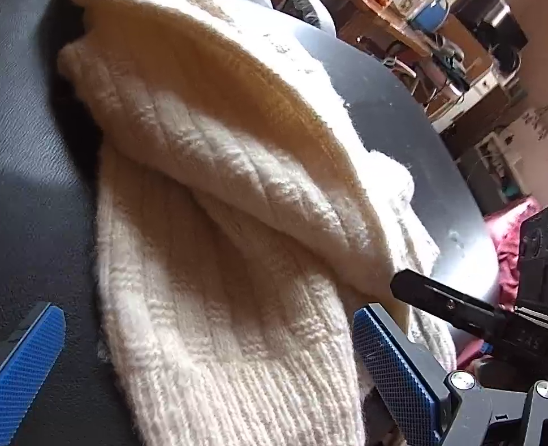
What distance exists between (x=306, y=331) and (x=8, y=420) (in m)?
0.14

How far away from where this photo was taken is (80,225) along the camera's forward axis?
170 millimetres

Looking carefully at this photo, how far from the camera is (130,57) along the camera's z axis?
176mm

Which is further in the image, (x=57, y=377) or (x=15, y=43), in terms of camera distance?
(x=15, y=43)

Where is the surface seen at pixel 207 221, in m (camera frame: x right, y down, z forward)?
(-0.036, -0.001, 0.187)

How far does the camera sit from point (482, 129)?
2.31m

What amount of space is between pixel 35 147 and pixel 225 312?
14.9cm

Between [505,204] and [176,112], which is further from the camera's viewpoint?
[505,204]

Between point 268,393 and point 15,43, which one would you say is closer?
point 268,393

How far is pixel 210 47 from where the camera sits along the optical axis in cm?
17.1

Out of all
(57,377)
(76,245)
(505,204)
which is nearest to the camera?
(57,377)

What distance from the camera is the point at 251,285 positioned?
7.04 inches

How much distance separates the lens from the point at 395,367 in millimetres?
90

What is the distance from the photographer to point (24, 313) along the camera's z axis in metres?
0.13

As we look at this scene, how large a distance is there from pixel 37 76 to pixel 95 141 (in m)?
0.07

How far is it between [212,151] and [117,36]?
10.5 cm

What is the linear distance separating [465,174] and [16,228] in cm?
285.1

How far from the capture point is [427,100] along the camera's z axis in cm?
178.5

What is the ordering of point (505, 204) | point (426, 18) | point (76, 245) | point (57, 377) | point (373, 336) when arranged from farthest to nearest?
point (505, 204), point (426, 18), point (76, 245), point (57, 377), point (373, 336)

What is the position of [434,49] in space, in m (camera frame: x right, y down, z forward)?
(0.859, -0.842, 1.479)

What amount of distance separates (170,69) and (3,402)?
0.18 m

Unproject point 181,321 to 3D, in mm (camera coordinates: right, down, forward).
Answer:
(-43, 48, 158)

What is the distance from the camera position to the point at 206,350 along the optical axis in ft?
0.51
